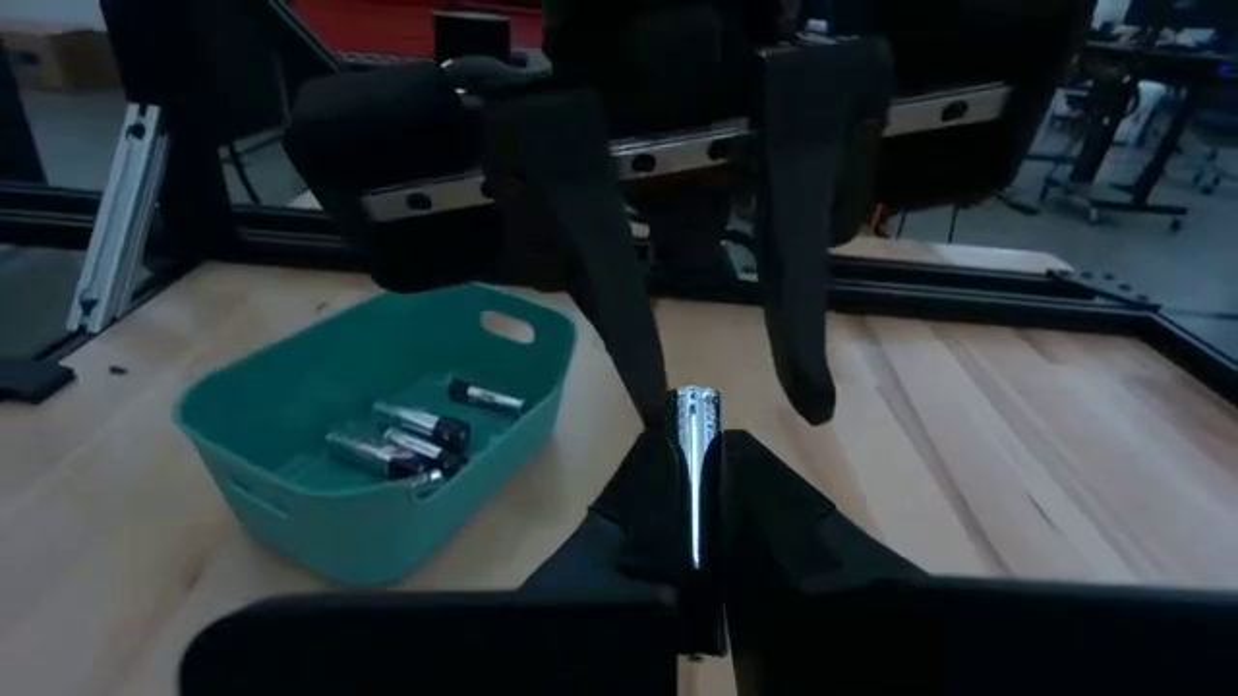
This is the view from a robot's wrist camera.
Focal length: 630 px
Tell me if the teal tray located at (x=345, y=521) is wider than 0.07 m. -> yes
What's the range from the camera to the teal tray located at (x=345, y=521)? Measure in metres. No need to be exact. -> 0.21 m
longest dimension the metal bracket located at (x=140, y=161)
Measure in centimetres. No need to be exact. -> 15 cm
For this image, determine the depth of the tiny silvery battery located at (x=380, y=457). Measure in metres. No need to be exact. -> 0.28 m
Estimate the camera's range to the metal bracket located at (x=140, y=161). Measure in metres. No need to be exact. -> 0.39 m
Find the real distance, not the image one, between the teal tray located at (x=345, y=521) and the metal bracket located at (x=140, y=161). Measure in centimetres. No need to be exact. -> 33 cm
